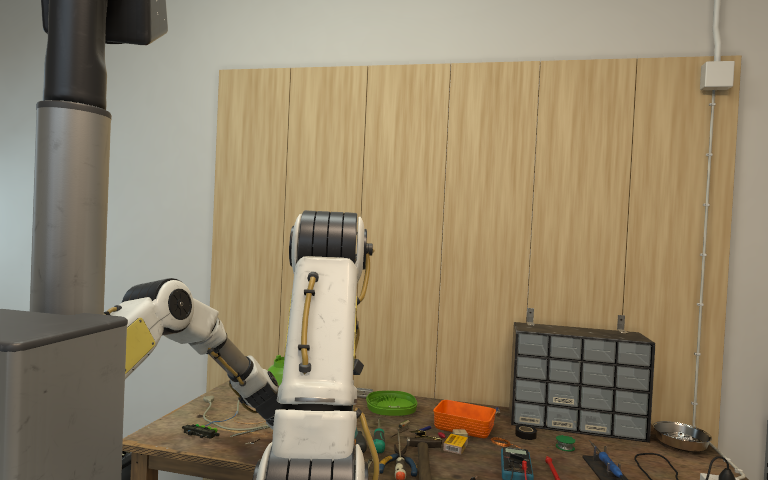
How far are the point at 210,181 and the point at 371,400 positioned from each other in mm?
1065

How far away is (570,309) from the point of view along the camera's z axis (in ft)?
5.403

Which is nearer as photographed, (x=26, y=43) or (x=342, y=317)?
(x=342, y=317)

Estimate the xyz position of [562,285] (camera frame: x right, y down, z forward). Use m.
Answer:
(0.608, 0.155, 1.652)

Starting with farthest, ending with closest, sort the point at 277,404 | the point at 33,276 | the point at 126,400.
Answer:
1. the point at 126,400
2. the point at 277,404
3. the point at 33,276

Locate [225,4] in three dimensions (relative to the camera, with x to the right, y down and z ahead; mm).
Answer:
(-632, -939, 1932)

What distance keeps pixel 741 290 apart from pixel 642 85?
733mm

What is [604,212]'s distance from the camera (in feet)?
5.319

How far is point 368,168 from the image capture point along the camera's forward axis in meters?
1.793

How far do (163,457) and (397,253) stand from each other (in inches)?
37.73

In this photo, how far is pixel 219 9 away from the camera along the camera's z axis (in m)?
1.938

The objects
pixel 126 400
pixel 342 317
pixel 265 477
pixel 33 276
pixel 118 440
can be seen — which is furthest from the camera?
pixel 126 400

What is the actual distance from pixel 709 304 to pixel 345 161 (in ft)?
4.315

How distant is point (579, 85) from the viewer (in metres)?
1.634

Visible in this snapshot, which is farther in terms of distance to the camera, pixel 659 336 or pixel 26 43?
pixel 26 43

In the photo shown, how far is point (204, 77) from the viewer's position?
195.5 cm

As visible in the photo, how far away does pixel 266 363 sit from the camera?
6.194 feet

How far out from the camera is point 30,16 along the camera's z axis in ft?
7.001

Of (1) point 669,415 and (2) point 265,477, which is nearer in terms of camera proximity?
(2) point 265,477

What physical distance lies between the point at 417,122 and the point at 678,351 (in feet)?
3.814

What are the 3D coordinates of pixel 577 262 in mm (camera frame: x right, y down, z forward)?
(655, 76, 1641)

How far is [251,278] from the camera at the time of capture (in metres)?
1.898

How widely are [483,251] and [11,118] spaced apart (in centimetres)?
214.2
